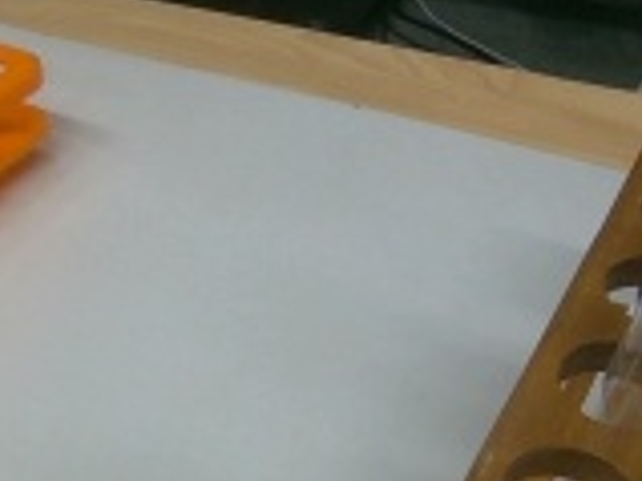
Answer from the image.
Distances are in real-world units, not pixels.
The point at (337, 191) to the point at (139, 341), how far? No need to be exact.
4 inches

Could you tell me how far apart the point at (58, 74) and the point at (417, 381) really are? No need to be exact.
11 inches

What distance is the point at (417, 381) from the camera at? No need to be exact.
12 inches

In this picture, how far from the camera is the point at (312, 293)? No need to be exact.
13 inches

